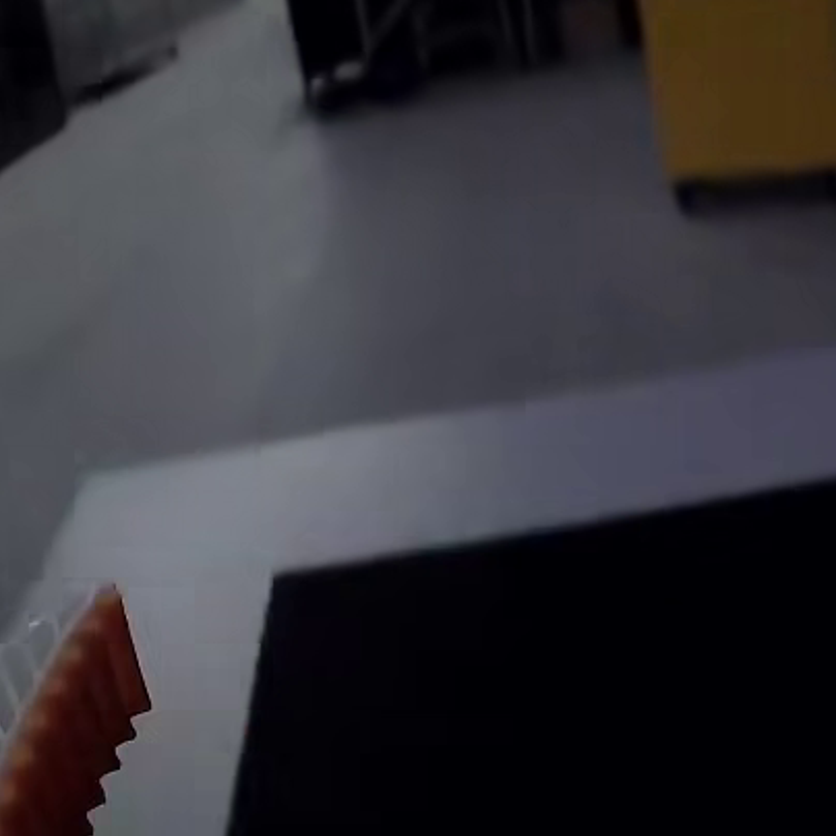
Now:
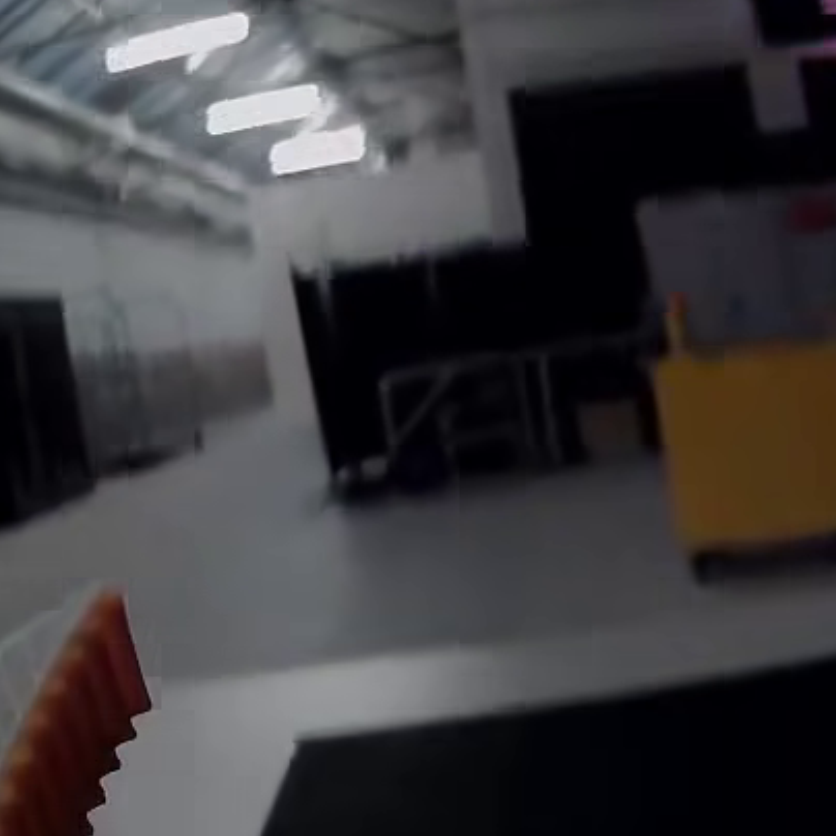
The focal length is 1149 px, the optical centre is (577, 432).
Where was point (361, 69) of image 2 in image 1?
out of view
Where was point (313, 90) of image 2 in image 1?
out of view
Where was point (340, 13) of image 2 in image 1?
out of view
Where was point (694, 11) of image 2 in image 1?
out of view
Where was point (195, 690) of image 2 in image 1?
[157, 465]
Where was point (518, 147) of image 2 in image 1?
out of view
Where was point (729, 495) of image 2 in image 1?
[717, 131]
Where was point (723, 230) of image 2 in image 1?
out of view
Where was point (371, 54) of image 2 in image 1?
out of view
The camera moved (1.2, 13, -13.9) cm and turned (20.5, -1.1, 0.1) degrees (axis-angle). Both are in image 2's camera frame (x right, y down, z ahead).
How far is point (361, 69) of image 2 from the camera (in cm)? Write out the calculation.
In image 1: out of view, so can't triangulate
Estimated depth ≈ 682.5 cm
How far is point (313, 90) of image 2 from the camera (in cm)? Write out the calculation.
In image 1: out of view, so can't triangulate
Estimated depth ≈ 690.5 cm
